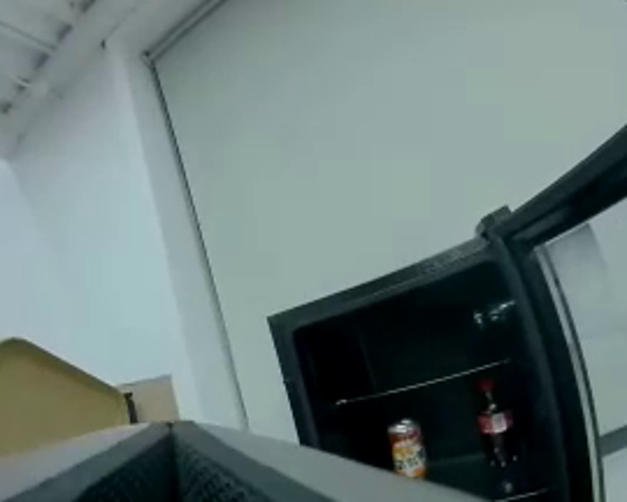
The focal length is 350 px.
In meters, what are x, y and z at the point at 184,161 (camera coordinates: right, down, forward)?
(-0.561, -0.413, 1.489)

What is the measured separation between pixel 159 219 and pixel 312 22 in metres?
1.03

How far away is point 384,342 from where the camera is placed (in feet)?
2.18

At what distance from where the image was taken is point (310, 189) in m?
1.28

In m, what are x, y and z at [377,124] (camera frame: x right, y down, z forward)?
(0.232, -0.426, 1.230)

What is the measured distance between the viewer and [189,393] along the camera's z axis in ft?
3.53

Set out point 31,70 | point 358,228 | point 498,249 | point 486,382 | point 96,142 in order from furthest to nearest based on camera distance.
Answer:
1. point 31,70
2. point 96,142
3. point 358,228
4. point 486,382
5. point 498,249

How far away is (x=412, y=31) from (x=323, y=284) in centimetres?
95.5

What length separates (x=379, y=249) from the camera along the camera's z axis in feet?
3.88

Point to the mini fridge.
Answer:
(449, 405)

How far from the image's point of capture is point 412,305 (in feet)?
1.88

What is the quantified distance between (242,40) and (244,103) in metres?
0.34

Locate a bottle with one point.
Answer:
(493, 419)

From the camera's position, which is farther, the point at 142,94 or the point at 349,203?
the point at 142,94

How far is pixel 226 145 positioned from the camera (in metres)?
1.42

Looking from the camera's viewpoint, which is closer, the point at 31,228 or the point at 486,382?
the point at 486,382

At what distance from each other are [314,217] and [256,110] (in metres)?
0.52

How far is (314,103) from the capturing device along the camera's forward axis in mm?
1313

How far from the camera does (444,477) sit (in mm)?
686

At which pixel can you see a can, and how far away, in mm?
(409,449), 686 mm
